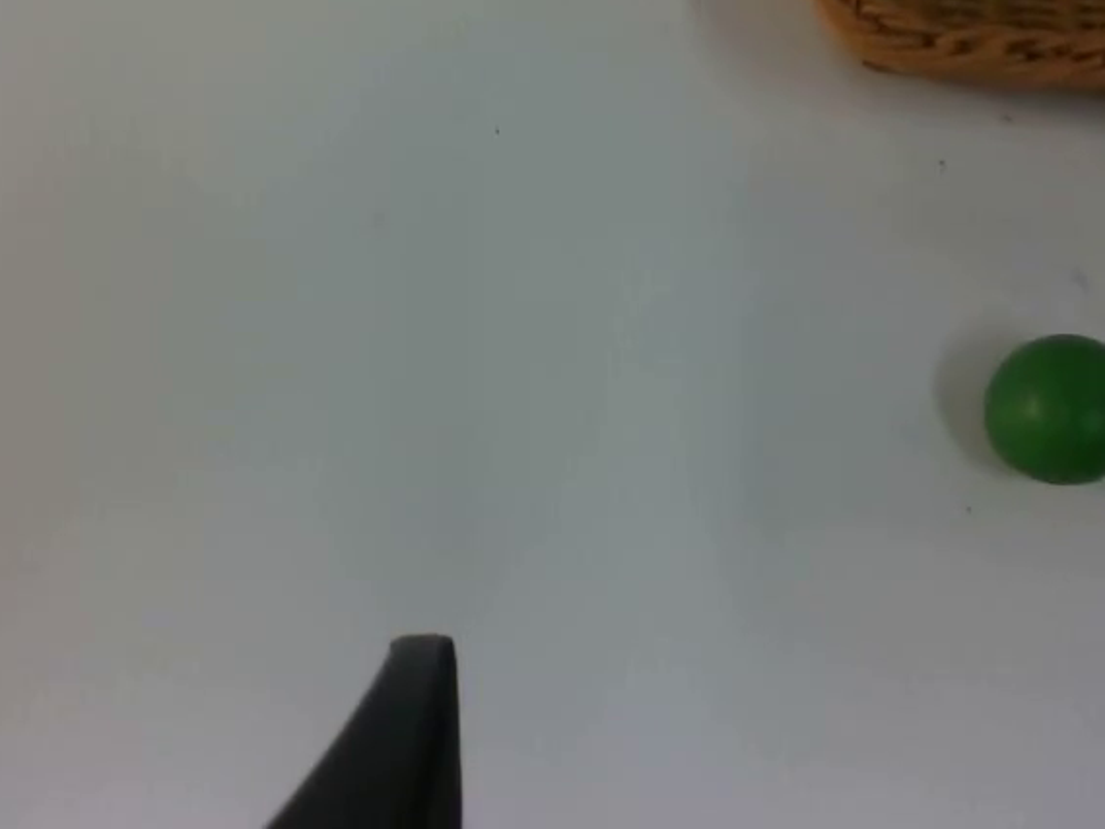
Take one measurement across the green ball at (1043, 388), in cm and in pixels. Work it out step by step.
True size ≈ 4.3 cm
Edge pixels: (1043, 336), (1043, 482)
Size in the image = 482 - 336 = 146 px
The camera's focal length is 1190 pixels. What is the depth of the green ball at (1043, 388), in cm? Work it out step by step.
Depth = focal length × true size / size in the image = 1190 × 4.3 / 146 = 35.0 cm
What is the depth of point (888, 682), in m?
0.354
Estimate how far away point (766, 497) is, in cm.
36.6
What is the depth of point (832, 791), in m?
0.344
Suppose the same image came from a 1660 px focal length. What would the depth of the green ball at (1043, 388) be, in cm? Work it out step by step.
Depth = focal length × true size / size in the image = 1660 × 4.3 / 146 = 48.9 cm
